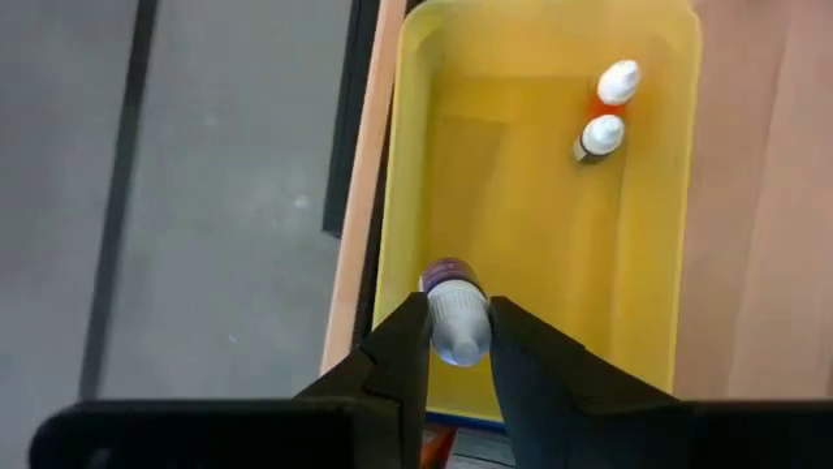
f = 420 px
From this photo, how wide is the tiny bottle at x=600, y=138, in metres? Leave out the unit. 0.018
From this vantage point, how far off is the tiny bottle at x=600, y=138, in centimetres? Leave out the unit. 20.1
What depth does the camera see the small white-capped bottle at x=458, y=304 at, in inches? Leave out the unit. 4.2
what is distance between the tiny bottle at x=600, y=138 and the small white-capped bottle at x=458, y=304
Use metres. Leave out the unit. 0.138
